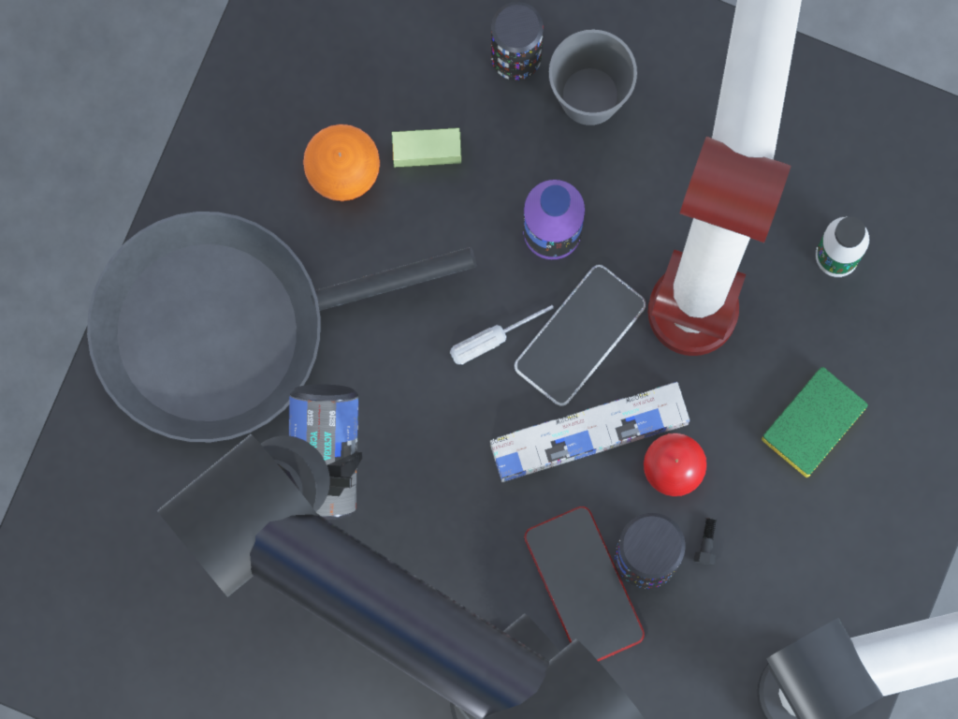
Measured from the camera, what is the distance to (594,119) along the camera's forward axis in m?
3.744

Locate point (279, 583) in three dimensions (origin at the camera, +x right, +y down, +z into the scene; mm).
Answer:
(-176, 197, 3201)

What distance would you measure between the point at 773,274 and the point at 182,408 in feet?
2.062

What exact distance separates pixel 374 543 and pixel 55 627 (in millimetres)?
339

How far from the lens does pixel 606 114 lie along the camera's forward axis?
3715 mm

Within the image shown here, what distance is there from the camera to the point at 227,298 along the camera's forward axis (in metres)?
3.781

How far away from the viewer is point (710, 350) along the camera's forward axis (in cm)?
375.6

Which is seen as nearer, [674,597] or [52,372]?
[674,597]

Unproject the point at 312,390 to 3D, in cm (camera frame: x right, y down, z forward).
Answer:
(-16.1, 3.0, 350.5)

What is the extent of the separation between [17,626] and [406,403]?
0.461 metres

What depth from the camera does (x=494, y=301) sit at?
378.3 cm

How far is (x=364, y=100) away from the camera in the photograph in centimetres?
381.5

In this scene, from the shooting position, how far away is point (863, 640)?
3.177m

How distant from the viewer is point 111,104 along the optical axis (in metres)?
4.737

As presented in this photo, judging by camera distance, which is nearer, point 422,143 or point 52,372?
point 422,143

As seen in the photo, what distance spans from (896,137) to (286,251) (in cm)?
64.9
